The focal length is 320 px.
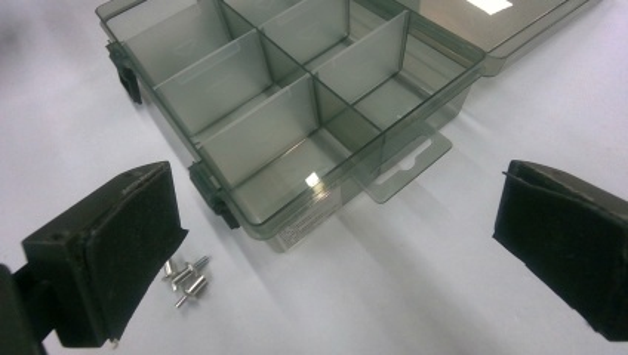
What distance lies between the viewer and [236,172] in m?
0.166

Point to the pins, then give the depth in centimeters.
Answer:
(184,280), 15.4 centimeters

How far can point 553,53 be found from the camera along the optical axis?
0.631 ft

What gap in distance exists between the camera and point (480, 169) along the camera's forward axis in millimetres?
163

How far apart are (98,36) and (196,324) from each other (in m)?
0.250

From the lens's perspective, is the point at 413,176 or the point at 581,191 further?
the point at 413,176

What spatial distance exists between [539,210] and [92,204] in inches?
3.70

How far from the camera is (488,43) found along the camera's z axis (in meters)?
0.201

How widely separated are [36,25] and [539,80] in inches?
15.55

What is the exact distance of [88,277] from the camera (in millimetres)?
57

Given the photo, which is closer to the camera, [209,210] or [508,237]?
[508,237]

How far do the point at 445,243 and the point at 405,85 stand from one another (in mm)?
100

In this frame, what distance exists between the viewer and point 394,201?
6.35 inches

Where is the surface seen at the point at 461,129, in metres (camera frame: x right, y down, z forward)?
(0.081, -0.026, 0.176)

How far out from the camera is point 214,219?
0.169m

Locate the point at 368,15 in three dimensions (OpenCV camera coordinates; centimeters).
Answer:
(3.4, -10.0, 19.9)

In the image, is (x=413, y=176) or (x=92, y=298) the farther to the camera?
(x=413, y=176)

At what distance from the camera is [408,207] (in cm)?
15.8
